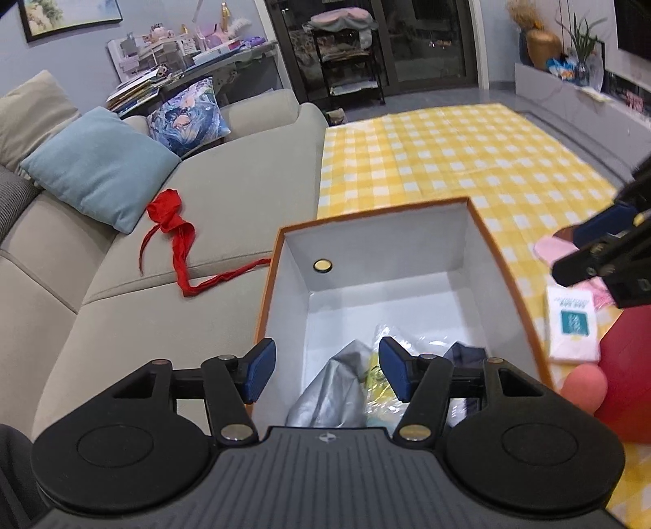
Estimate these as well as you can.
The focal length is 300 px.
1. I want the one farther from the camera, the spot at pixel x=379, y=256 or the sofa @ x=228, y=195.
The sofa @ x=228, y=195
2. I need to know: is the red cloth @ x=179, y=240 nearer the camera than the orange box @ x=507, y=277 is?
No
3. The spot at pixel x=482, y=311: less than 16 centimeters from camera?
No
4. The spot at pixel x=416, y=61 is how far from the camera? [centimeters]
211.9 centimeters
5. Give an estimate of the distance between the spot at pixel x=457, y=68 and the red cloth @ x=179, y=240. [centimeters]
281.5 centimeters
